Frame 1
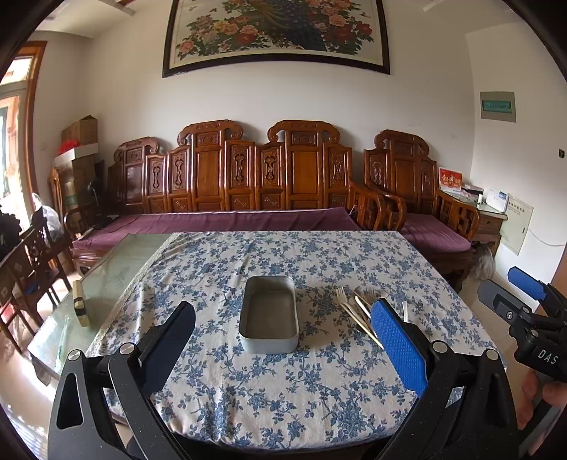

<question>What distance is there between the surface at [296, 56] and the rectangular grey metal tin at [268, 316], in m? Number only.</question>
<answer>1.677</answer>
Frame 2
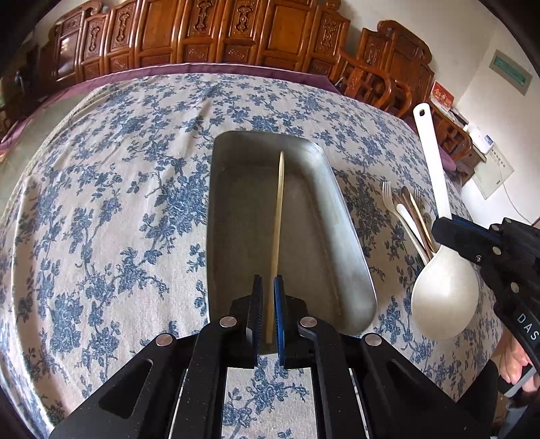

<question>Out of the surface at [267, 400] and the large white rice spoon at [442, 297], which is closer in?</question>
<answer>large white rice spoon at [442, 297]</answer>
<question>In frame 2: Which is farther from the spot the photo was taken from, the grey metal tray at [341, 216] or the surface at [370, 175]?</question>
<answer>surface at [370, 175]</answer>
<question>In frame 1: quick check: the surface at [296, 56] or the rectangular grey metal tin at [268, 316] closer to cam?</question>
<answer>rectangular grey metal tin at [268, 316]</answer>
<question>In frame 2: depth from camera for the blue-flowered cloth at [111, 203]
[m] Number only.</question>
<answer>0.187</answer>
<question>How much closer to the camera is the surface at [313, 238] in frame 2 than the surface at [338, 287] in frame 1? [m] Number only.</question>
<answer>0.385</answer>
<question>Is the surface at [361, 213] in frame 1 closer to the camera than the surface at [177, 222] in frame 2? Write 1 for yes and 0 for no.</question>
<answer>0</answer>
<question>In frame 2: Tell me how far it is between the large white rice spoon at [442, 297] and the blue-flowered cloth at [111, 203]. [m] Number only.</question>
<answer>0.329</answer>
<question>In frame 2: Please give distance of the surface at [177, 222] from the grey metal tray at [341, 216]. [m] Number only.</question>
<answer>0.161</answer>
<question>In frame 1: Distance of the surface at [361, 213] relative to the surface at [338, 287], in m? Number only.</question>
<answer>0.790</answer>
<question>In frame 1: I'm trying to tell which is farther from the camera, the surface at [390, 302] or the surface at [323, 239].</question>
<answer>surface at [323, 239]</answer>
